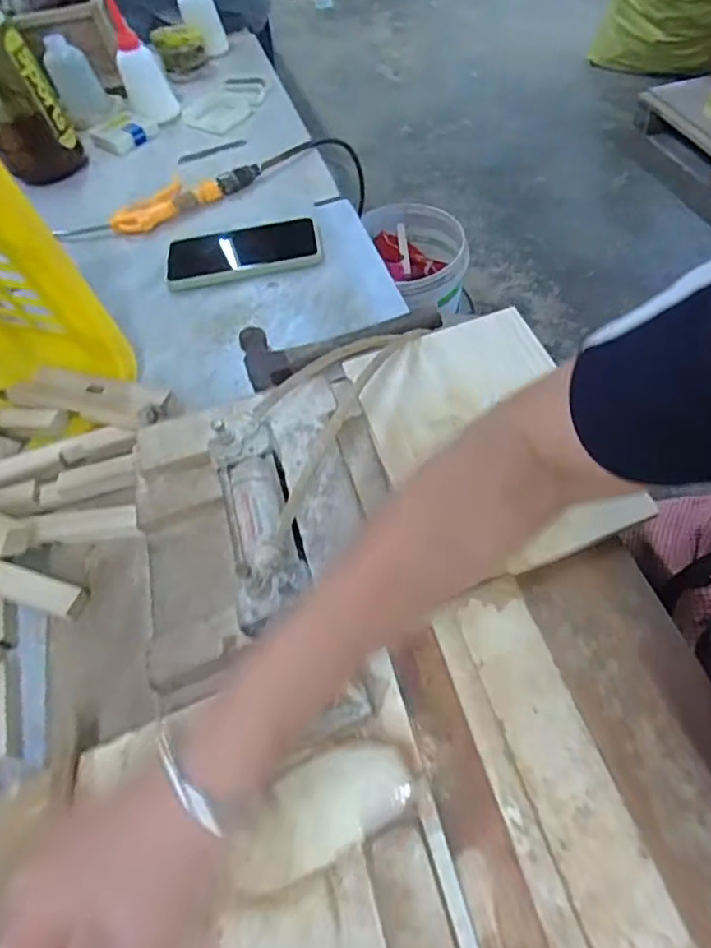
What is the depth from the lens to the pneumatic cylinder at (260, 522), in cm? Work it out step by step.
Edge pixels: (232, 413), (265, 628)
True size across the view ≈ 14.2 cm
Size in the image = √((265 - 232)² + (628 - 413)²) = 218 px
Focal length ≈ 590 px
Depth = focal length × true size / size in the image = 590 × 14.2 / 218 = 38.4 cm
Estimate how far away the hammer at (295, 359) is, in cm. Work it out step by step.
Edge pixels: (247, 376), (437, 307)
True size across the view ≈ 19.6 cm
Size in the image = √((437 - 247)² + (376 - 307)²) = 202 px
Depth = focal length × true size / size in the image = 590 × 19.6 / 202 = 57.2 cm
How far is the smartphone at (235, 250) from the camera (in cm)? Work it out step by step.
Edge pixels: (167, 268), (319, 238)
True size across the view ≈ 17.6 cm
Size in the image = √((319 - 167)² + (268 - 238)²) = 155 px
Depth = focal length × true size / size in the image = 590 × 17.6 / 155 = 67.0 cm
